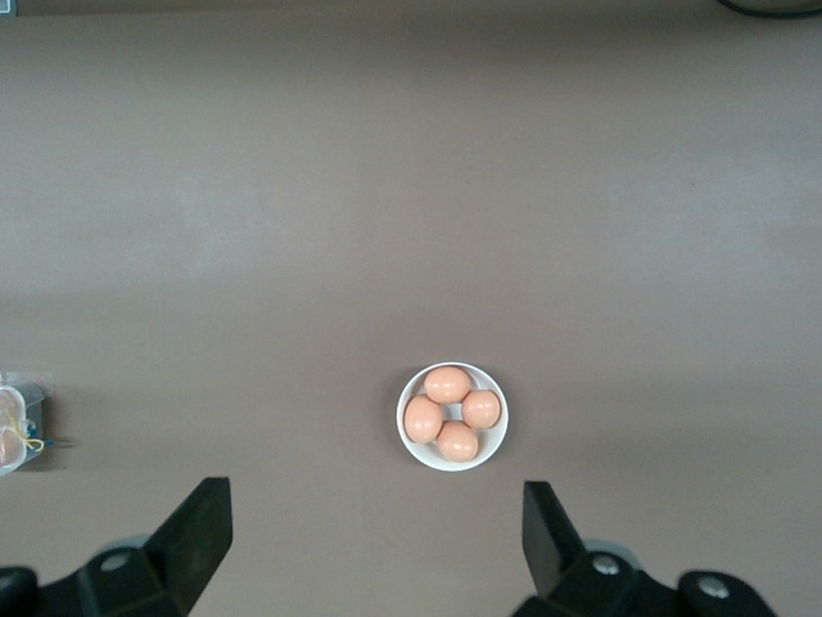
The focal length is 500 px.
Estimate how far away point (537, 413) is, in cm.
57.5
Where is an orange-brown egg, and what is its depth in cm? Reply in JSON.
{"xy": [457, 442], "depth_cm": 52.7}
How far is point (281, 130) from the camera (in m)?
0.568
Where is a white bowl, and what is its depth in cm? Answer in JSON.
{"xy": [427, 453], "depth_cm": 54.3}
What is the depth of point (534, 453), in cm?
57.7
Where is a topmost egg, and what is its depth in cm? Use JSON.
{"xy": [446, 382], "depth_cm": 52.8}
